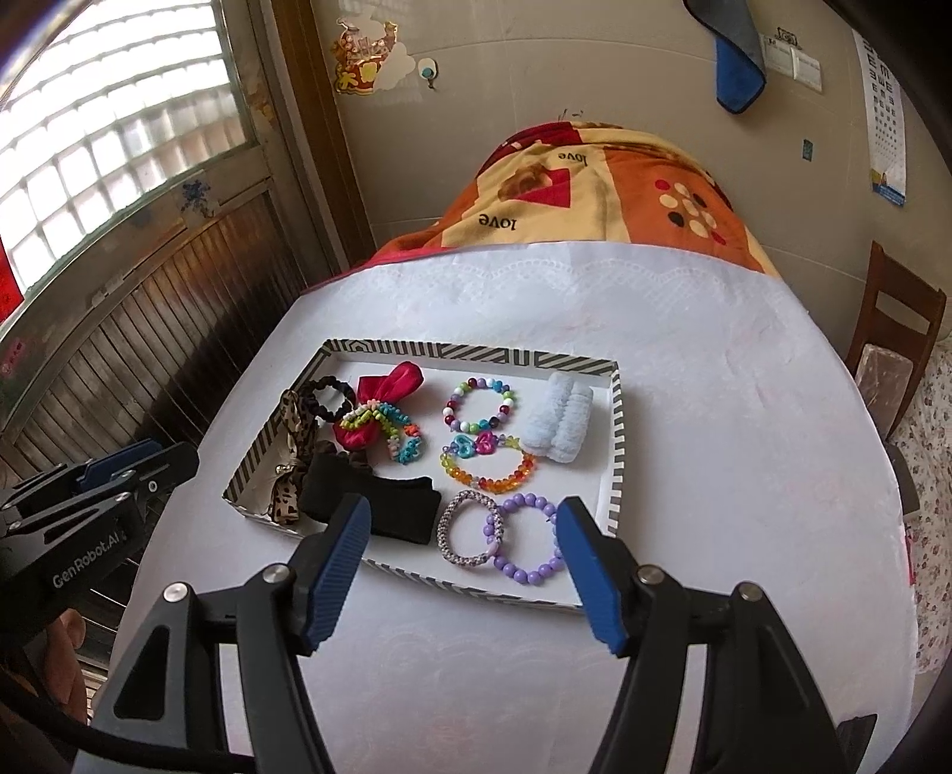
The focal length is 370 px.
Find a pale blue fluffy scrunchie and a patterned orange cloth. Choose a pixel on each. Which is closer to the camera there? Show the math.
Pale blue fluffy scrunchie: at (557, 428), depth ≈ 28.1 cm
Patterned orange cloth: at (563, 181), depth ≈ 49.9 cm
Comparison: 28.1 < 49.9
Answer: pale blue fluffy scrunchie
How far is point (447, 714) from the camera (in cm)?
17.9
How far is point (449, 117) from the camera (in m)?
0.559
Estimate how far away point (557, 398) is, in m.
0.298
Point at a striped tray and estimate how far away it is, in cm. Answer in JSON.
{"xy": [593, 477], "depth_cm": 28.5}
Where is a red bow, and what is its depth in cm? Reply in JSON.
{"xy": [391, 388], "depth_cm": 35.1}
